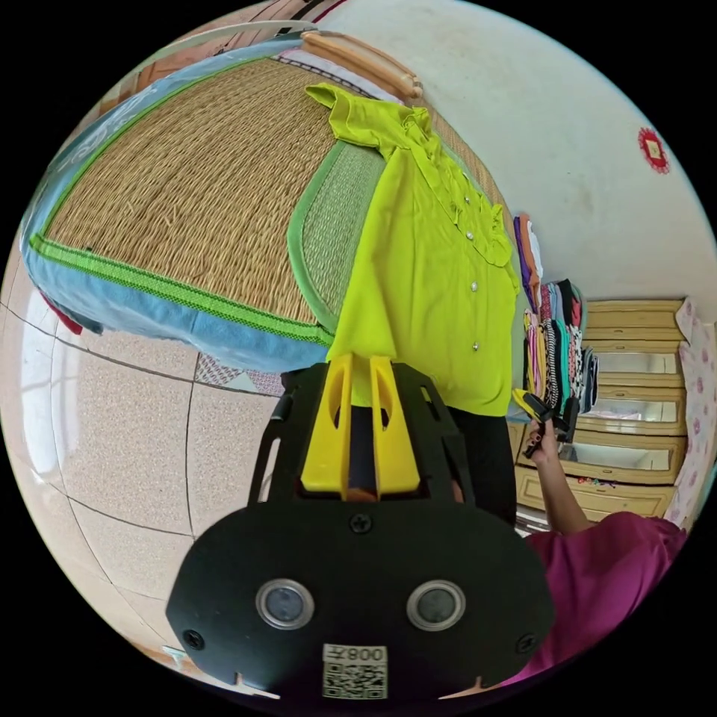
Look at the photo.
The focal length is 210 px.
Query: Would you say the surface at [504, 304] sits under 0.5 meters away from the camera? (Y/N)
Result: N
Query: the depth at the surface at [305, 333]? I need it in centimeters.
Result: 24.7
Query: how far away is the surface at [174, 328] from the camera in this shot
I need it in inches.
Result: 7.3
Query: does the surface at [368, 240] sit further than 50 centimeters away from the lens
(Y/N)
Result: N
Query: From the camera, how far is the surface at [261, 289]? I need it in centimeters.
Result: 21.7
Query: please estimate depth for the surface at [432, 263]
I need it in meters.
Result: 0.423
